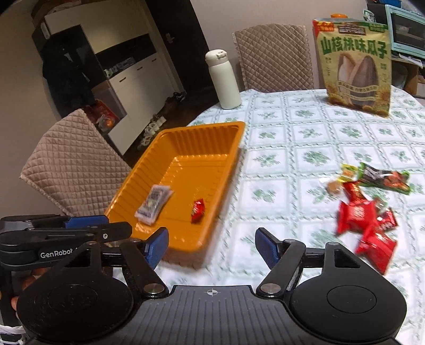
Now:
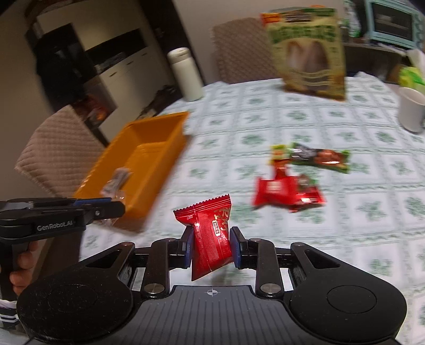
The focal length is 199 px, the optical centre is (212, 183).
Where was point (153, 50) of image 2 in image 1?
[162, 56]
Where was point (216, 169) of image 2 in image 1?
[285, 190]
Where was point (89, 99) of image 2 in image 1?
[98, 104]
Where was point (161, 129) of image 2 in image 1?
[206, 141]
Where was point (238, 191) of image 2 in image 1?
[316, 217]
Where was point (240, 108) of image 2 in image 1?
[290, 120]
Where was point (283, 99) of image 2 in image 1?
[332, 113]
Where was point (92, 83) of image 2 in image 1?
[101, 88]
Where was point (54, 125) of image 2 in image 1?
[64, 130]
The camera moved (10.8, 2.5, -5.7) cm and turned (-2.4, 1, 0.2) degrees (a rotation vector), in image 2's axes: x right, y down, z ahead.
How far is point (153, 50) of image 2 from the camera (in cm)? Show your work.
Match in image 1: (162, 56)
Lens distortion: too large to triangulate
Estimated depth ≈ 251.7 cm
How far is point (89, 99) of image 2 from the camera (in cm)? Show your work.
Match in image 1: (98, 104)
Lens distortion: too large to triangulate
Estimated depth ≈ 184.1 cm
